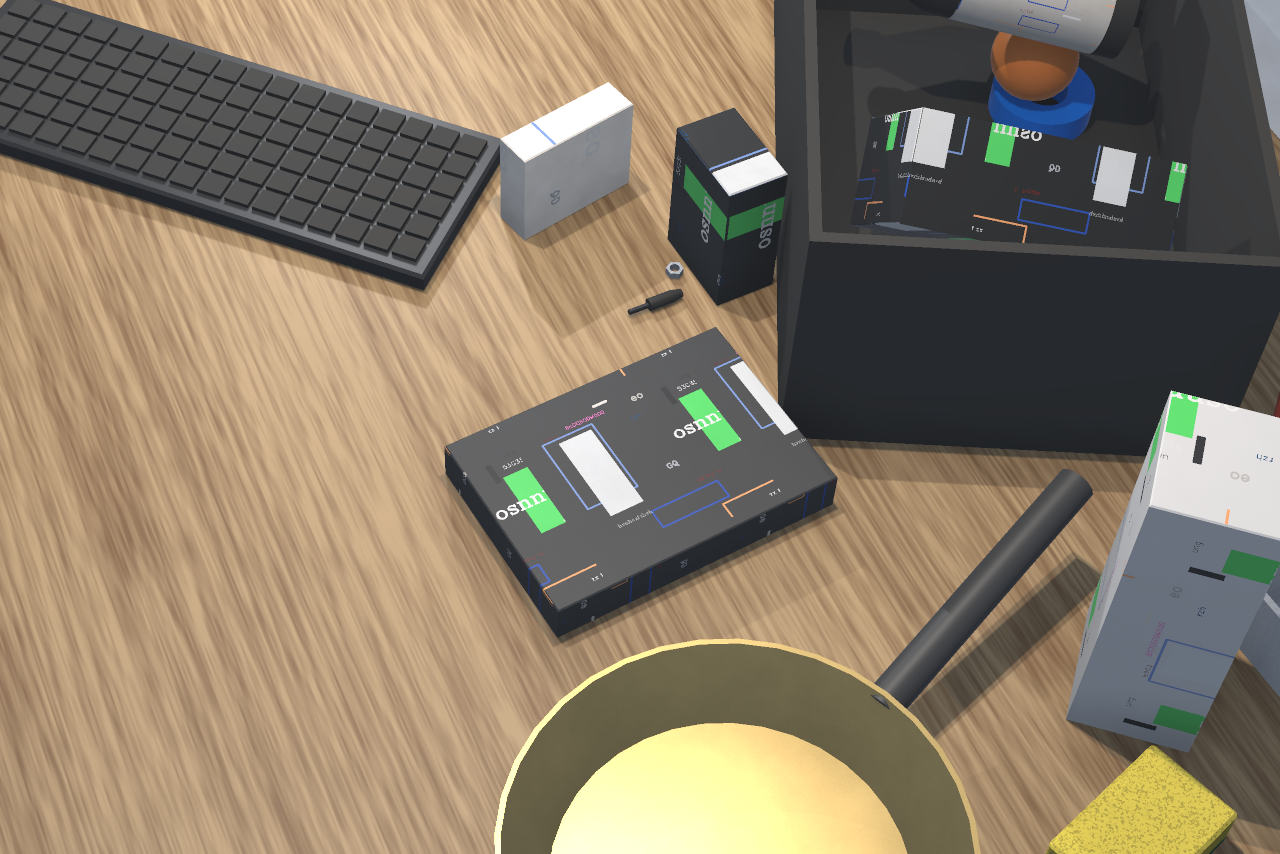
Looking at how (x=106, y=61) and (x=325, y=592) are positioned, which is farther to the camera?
(x=106, y=61)

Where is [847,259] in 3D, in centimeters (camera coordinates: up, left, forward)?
(8.9, -11.1, 118.0)

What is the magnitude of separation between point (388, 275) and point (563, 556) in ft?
0.813

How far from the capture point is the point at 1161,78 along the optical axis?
1462 millimetres

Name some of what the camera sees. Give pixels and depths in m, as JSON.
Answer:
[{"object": "keyboard", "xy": [237, 141], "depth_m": 1.407}]

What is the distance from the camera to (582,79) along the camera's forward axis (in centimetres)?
148.1

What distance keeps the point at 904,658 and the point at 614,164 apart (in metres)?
0.405

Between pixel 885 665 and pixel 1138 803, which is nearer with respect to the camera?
pixel 1138 803

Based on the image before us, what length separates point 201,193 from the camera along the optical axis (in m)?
1.382

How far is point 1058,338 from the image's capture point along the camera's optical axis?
1225mm

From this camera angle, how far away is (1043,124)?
144.4 cm

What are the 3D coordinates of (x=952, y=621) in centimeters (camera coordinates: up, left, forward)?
(-10.2, -16.4, 116.4)

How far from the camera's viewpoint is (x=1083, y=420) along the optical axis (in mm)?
1282

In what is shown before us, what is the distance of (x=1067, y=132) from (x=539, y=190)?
0.357m

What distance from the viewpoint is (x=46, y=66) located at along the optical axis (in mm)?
1440

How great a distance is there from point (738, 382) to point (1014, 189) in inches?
7.66

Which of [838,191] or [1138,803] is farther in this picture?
[838,191]

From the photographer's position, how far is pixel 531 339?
4.397ft
